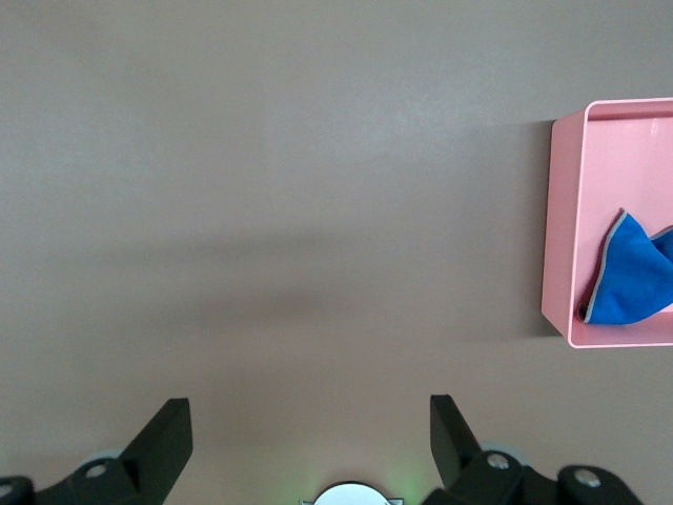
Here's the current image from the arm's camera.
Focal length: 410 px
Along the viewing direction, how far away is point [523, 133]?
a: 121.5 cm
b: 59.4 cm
b

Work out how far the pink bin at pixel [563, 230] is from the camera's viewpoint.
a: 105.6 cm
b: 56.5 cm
b

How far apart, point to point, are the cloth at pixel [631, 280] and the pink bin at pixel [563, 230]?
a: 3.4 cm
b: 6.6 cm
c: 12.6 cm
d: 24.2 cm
c

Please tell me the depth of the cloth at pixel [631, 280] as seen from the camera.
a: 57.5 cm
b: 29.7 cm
a

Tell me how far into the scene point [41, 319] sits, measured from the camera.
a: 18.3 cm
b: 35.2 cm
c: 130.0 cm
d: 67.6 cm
d

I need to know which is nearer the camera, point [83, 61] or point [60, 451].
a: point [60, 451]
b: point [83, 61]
b

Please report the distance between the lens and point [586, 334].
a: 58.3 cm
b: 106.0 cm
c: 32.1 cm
a

